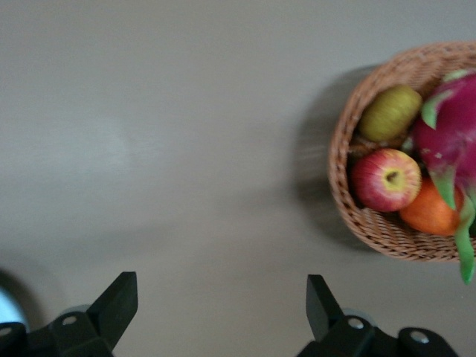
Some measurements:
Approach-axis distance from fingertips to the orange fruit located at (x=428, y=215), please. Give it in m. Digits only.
0.157
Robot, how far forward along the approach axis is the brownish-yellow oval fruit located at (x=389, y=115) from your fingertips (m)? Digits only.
0.152
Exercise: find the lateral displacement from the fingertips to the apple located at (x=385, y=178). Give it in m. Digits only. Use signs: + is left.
-0.168
